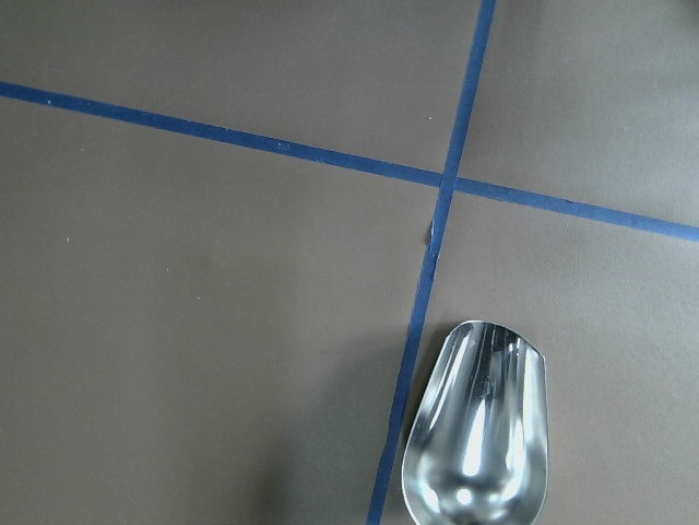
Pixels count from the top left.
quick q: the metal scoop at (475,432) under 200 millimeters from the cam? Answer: No
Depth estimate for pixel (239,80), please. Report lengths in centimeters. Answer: Approx. 35.3 centimeters
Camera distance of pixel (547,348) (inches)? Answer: Approx. 14.5 inches
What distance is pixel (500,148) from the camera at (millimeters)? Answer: Approx. 358 millimeters
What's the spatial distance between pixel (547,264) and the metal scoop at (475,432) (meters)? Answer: Approx. 0.130 meters
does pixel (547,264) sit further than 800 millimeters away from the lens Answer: No
